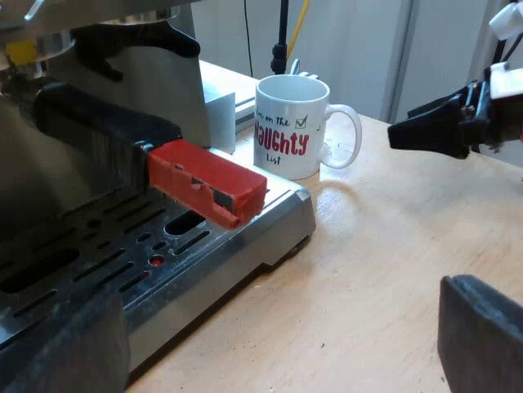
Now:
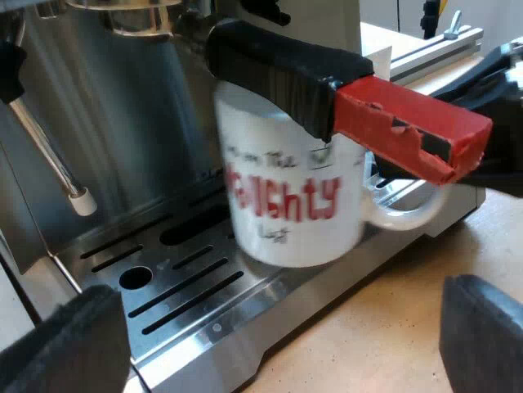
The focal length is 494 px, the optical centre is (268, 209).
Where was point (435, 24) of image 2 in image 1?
[284, 67]
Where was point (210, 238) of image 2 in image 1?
[54, 283]
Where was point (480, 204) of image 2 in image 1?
[311, 232]
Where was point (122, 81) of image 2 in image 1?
out of view
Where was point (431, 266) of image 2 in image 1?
[271, 291]
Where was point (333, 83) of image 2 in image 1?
[144, 147]
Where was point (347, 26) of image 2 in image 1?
[187, 77]
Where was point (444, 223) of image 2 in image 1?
[281, 251]
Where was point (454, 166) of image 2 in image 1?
[238, 215]
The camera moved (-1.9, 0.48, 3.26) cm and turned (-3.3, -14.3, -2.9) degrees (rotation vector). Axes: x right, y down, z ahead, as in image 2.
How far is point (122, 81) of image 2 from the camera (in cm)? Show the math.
In image 1: out of view, so can't triangulate
Depth ≈ 30.2 cm
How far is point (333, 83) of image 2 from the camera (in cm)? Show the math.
In image 1: (144, 147)
Lens distortion: small
Corrected for the turn = (144, 147) rotated by (3.3, 14.3, 2.9) degrees = (273, 117)
Shift in x = 273 − 333 = -60 px
Pixels from centre = 273 − 268 = 5 px
Depth = (focal length × move right − pixels from centre × move ahead) ÷ shift = (494 × (-1.9) − 5 × 3.26) ÷ (-60) = (-938.6 − 16.3) ÷ (-60) = -954.9 ÷ (-60) = 15.9 cm
